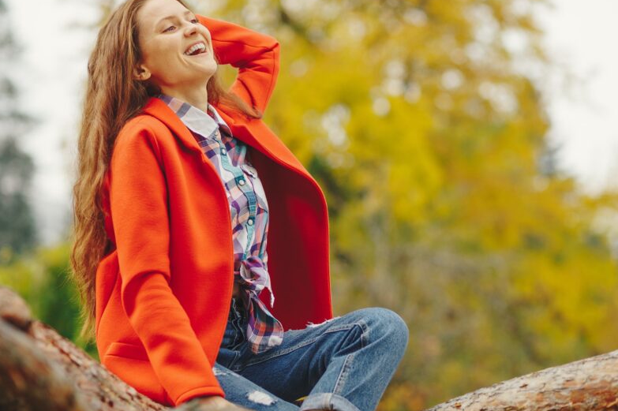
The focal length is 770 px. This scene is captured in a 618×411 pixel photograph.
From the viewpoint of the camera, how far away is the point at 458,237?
457 inches

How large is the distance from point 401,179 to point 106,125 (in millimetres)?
8637

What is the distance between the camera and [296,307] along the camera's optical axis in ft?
7.88

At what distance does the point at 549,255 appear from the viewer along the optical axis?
14074 millimetres

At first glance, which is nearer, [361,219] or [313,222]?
[313,222]

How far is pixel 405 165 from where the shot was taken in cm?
1101

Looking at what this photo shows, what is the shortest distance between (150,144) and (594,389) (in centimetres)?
128

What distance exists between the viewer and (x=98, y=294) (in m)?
2.07

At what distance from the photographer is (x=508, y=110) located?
1365 centimetres

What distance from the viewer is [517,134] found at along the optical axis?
546 inches

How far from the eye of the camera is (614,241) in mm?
22324

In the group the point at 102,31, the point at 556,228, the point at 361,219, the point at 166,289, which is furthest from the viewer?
the point at 556,228

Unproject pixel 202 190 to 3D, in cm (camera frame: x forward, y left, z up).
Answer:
(208, 29, 4)

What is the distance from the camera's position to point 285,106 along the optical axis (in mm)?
10482

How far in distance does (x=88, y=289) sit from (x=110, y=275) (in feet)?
0.76

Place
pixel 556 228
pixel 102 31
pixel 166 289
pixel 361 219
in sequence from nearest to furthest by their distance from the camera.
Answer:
pixel 166 289 → pixel 102 31 → pixel 361 219 → pixel 556 228

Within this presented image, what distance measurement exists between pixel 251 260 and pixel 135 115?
21.3 inches

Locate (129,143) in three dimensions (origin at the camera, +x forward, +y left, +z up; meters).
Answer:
(2.02, 0.48, 0.16)

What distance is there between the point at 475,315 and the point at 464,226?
3.24 meters

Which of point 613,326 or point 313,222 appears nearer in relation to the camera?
point 313,222

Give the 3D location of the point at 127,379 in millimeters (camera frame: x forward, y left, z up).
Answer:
(1938, 458, -440)

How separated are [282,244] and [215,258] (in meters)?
0.44
